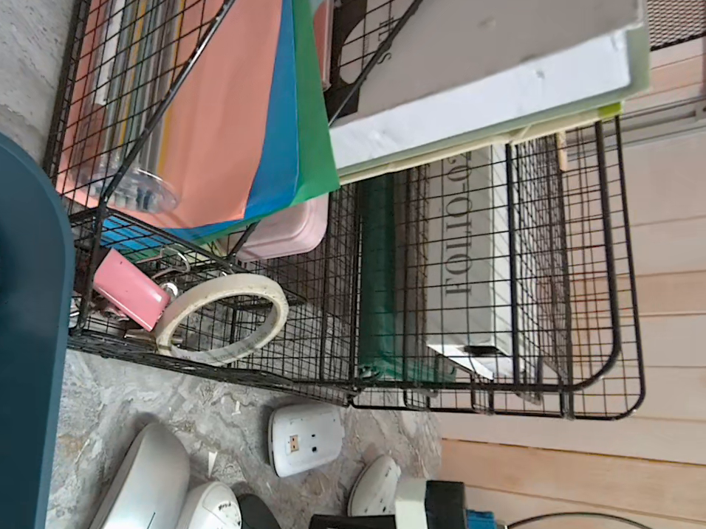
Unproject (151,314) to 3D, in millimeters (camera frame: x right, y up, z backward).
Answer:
(-121, -28, -280)

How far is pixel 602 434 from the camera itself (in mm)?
796

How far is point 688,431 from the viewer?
2.520ft

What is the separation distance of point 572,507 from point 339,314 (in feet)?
1.525

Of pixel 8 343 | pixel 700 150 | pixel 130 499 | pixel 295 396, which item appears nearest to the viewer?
pixel 8 343

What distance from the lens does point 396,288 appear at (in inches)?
15.07

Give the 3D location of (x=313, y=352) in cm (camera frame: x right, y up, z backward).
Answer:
(-4.4, -8.4, -50.7)

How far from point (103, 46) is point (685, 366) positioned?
801mm

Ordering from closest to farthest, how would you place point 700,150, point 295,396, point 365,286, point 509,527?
1. point 365,286
2. point 295,396
3. point 509,527
4. point 700,150

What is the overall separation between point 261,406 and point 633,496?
575 millimetres

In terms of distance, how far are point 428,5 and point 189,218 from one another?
16.1 centimetres

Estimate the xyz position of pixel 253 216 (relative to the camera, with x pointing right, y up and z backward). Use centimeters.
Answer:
(-5.7, 2.5, -27.7)

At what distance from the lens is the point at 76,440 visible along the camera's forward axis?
0.261 metres

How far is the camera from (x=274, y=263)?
45.6cm

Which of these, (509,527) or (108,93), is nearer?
(108,93)

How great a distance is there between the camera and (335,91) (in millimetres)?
291

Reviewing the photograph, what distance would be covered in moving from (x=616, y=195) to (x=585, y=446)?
335mm

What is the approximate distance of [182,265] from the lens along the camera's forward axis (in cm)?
27.6

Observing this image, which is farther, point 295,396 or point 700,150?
point 700,150

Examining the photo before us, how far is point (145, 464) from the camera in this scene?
0.931 feet

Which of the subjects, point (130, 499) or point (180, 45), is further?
point (180, 45)

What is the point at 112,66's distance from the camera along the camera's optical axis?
0.907 feet

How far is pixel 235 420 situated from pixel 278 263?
0.465ft
